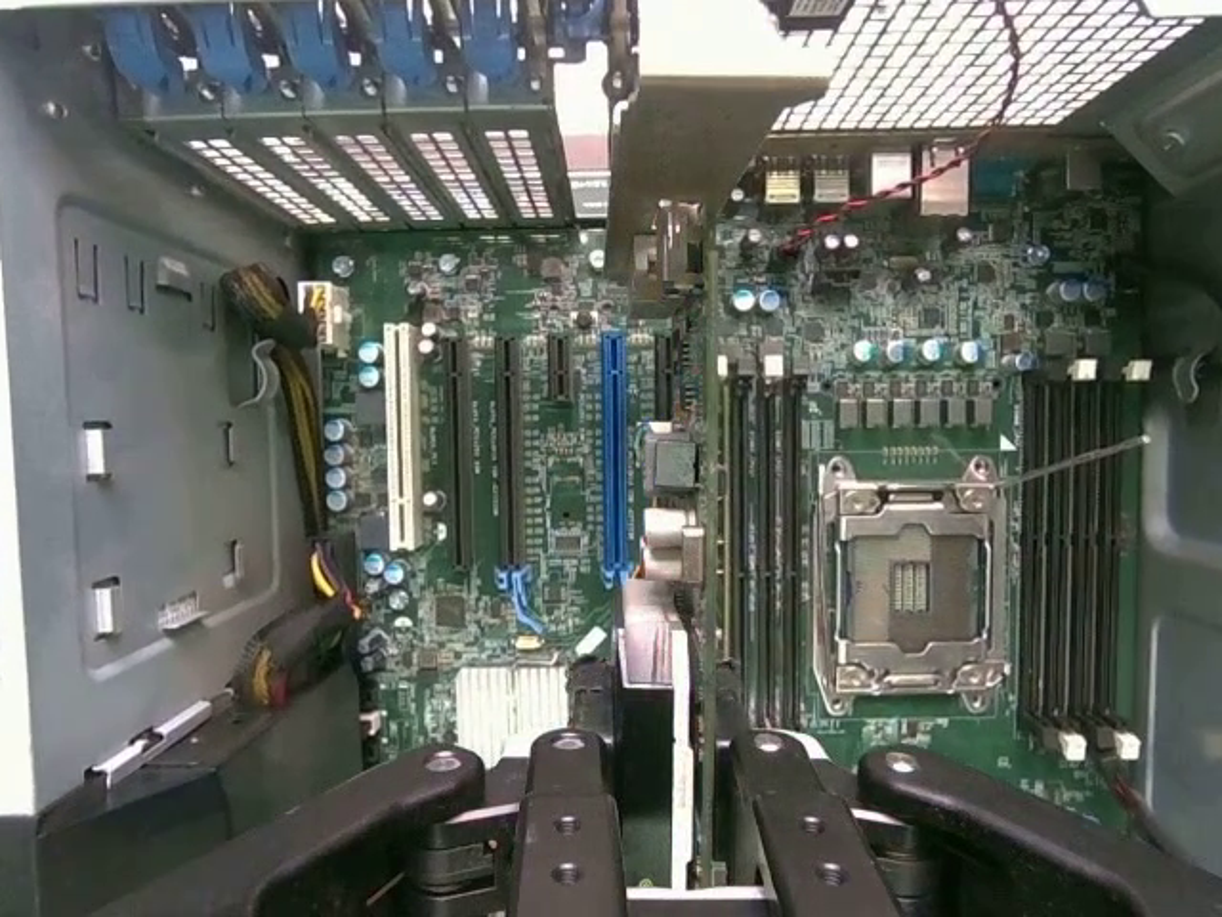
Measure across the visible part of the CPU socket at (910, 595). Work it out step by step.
Physical size ~ 8.4 cm
Edges: (909, 483), (911, 695)
Size in pixels = sqrt((911 - 909)**2 + (695 - 483)**2) = 212 px
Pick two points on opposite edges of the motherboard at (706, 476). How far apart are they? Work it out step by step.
Physical size ~ 31.6 cm
Edges: (326, 461), (1135, 494)
Size in pixels = sqrt((1135 - 326)**2 + (494 - 461)**2) = 810 px
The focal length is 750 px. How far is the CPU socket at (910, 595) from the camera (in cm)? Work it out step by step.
Distance = focal length * physical size / size in pixels = 750 * 8.4 / 212 = 29.7 cm
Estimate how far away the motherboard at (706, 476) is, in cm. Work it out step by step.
Distance = focal length * physical size / size in pixels = 750 * 31.6 / 810 = 29.3 cm
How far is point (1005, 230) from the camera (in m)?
0.289
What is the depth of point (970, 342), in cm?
28.4
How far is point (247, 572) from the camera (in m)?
0.251
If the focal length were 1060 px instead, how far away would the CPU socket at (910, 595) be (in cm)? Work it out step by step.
Distance = focal length * physical size / size in pixels = 1060 * 8.4 / 212 = 42.0 cm
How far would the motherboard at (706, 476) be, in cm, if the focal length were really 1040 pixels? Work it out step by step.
Distance = focal length * physical size / size in pixels = 1040 * 31.6 / 810 = 40.6 cm
